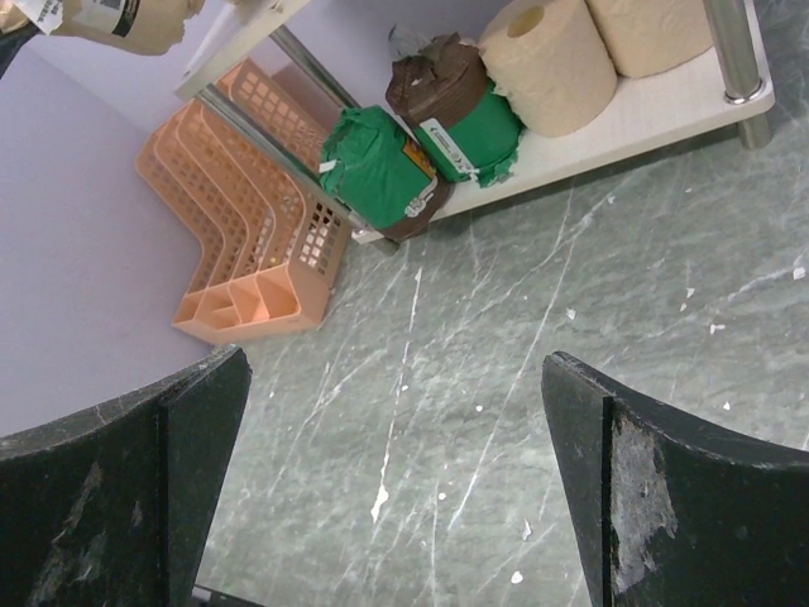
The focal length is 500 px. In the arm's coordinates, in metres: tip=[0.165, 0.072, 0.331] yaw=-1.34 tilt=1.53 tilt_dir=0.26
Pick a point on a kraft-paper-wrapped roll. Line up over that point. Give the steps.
Kraft-paper-wrapped roll: pixel (544, 53)
Where the gripper would land: (691, 536)
Gap right in the image ≈ 0.033 m (measured in the arm's xy plane; from this camera angle, the point appears left of the landing spot)
Gap up in the image ≈ 0.393 m
Image right, in the arm's axes = (cos(yaw), sin(yaw)) = (cos(-1.34), sin(-1.34)) = (0.229, -0.973)
Image up, in the arm's axes = (-sin(yaw), cos(yaw)) = (0.973, 0.229)
Move = gap right × image right + gap up × image up = 0.033 × (0.229, -0.973) + 0.393 × (0.973, 0.229) = (0.390, 0.058) m
Goal = tip + move = (0.165, 0.072) + (0.390, 0.058) = (0.555, 0.130) m
Length of the move = √(0.390² + 0.058²) = 0.394 m
Lined up already (within 0.02 m)? 0.394 ≥ 0.02, so no
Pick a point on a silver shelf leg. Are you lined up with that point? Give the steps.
Silver shelf leg: pixel (728, 22)
Where the gripper would land: (691, 536)
Gap right in the image ≈ 0.162 m
Gap up in the image ≈ 0.314 m
Image right, in the arm's axes = (cos(yaw), sin(yaw)) = (cos(-1.34), sin(-1.34)) = (0.229, -0.973)
Image up, in the arm's axes = (-sin(yaw), cos(yaw)) = (0.973, 0.229)
Move = gap right × image right + gap up × image up = 0.162 × (0.229, -0.973) + 0.314 × (0.973, 0.229) = (0.343, -0.086) m
Goal = tip + move = (0.165, 0.072) + (0.343, -0.086) = (0.508, -0.014) m
Length of the move = √(0.343² + (-0.086)²) = 0.354 m
Lined up (within 0.02 m)? 0.354 ≥ 0.02, so no
